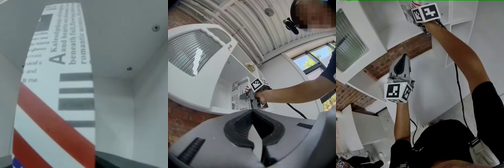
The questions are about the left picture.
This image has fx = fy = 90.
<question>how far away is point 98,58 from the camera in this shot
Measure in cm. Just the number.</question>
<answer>24.0</answer>
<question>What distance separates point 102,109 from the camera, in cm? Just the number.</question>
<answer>26.3</answer>
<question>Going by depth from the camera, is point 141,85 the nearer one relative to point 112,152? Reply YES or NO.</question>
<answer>NO</answer>
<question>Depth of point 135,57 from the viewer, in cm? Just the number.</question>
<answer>23.0</answer>
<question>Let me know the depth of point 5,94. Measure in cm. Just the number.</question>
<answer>20.6</answer>
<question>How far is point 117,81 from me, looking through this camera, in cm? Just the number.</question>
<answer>30.6</answer>
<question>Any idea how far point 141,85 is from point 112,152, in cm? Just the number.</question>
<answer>20.3</answer>
